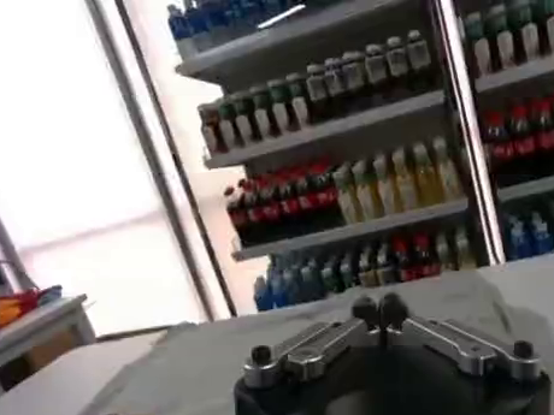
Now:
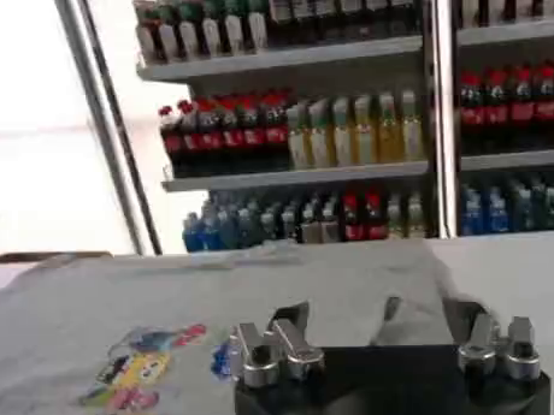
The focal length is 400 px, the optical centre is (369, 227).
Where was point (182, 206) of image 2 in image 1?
[249, 272]
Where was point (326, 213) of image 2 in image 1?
[380, 259]
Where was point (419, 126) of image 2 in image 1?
[454, 168]
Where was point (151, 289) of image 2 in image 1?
[259, 338]
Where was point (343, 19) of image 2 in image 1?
[372, 89]
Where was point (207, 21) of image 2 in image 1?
[258, 111]
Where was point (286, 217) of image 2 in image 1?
[343, 268]
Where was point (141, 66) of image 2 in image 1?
[206, 158]
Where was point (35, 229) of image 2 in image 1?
[123, 311]
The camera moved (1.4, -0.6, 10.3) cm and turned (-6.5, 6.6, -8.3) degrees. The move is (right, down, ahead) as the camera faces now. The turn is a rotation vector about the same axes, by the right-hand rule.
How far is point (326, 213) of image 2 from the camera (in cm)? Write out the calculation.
Same point in image 1: (380, 259)
Lens distortion: small
Corrected for the turn = (380, 259) rotated by (6.5, -6.6, 8.3) degrees = (333, 212)
Parallax in x = 333 - 326 = 7 px, too small to triangulate
Estimated depth ≈ 132.7 cm
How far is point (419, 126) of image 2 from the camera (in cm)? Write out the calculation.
Same point in image 1: (454, 168)
Lens distortion: small
Corrected for the turn = (454, 168) rotated by (6.5, -6.6, 8.3) degrees = (419, 132)
Parallax in y = 132 - 126 = 6 px, too small to triangulate
Estimated depth ≈ 121.6 cm
